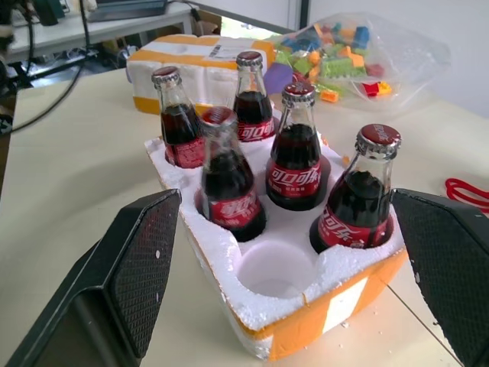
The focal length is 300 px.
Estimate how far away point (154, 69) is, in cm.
54.0
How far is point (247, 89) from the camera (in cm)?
32.9
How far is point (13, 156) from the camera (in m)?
0.530
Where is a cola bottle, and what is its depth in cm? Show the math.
Position in the image: (354, 219)
Opposite edges: (343, 244), (399, 134)
Size in the image = sqrt((399 - 343)**2 + (244 - 134)**2) = 123 px
Real size ~ 9.4 cm
Distance from the camera = focal length * real size / size in the image = 300 * 9.4 / 123 = 22.9 cm
